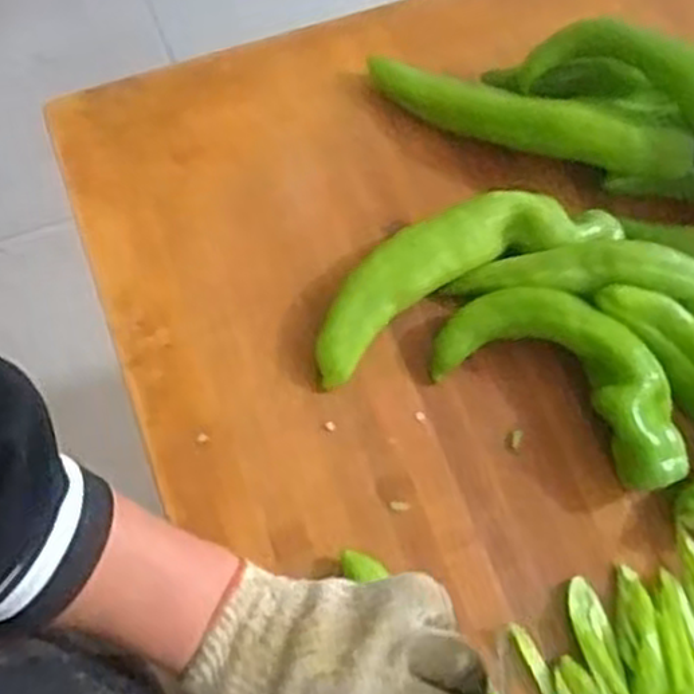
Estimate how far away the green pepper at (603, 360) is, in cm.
55.2
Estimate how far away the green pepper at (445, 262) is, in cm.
58.5
